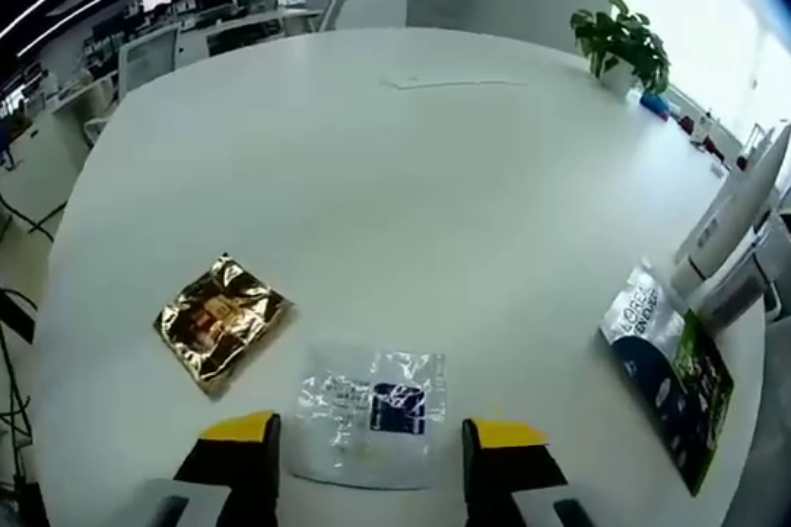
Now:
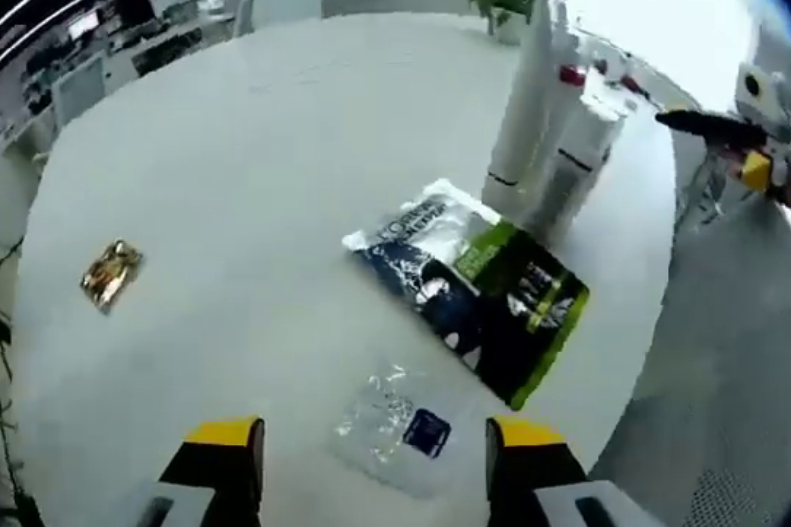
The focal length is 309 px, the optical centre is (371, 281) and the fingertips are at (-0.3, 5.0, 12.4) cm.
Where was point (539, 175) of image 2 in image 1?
[729, 277]
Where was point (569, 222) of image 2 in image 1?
[734, 320]
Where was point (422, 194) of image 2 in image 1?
[635, 276]
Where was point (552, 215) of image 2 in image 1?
[729, 314]
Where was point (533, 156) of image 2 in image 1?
[728, 257]
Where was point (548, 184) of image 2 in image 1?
[735, 288]
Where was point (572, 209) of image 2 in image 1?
[743, 312]
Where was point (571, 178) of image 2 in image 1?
[755, 289]
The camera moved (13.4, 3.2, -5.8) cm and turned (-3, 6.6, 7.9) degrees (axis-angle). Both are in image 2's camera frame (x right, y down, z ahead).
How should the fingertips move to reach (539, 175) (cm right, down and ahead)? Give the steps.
In image 1: (729, 277)
Lens distortion: too large to triangulate
Depth by eye: about 20.5 cm
Right of the camera: about 13.1 cm
Down from the camera: about -8.2 cm
Offset = (right, down, depth) - fingertips = (13.1, -8.2, 20.5) - (-0.3, 5.0, 12.4) = (13.4, -13.2, 8.1) cm
If I closed now, would that point be between the fingertips? no
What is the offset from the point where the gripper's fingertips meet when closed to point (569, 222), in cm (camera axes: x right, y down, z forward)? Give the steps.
In image 1: (734, 320)
Lens distortion: too large to triangulate
Depth by eye: about 21.1 cm
Right of the camera: about 16.2 cm
Down from the camera: about -4.8 cm
Offset = (right, down, depth) - fingertips = (16.2, -4.8, 21.1) - (-0.3, 5.0, 12.4) = (16.5, -9.8, 8.7) cm
If I closed now, would that point be between the fingertips? no
